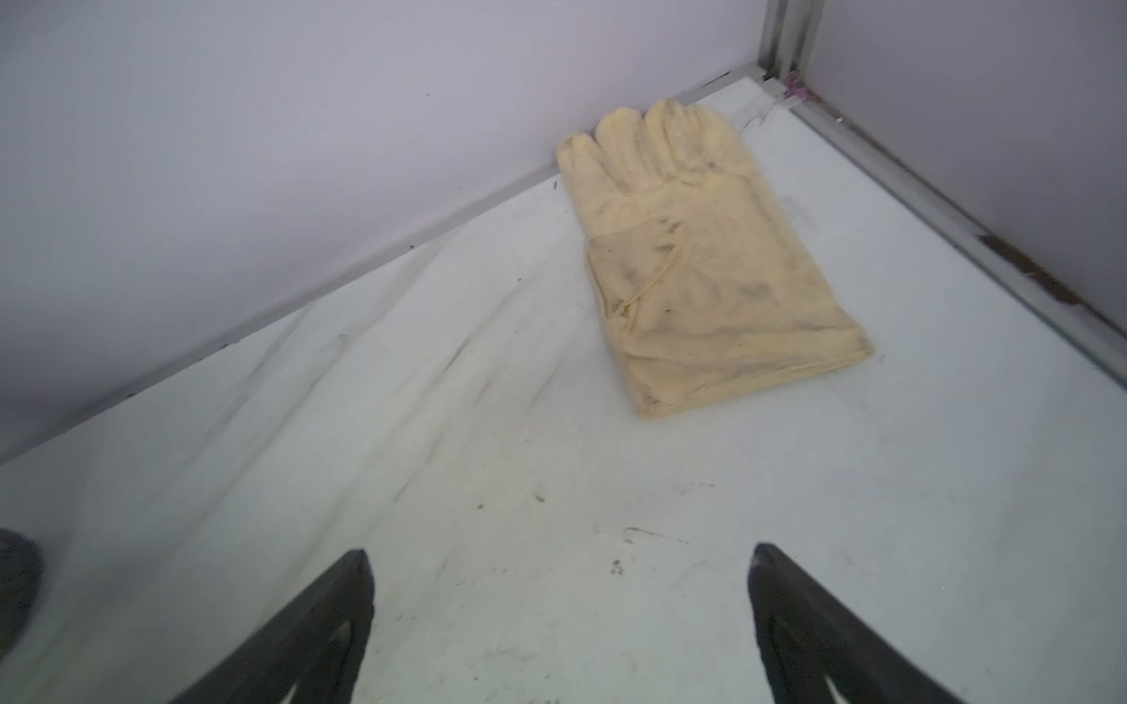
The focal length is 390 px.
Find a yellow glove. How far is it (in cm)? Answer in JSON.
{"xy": [702, 261], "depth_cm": 26.6}
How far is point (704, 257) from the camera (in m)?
0.266
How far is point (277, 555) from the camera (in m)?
0.254
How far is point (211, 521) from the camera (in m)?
0.276
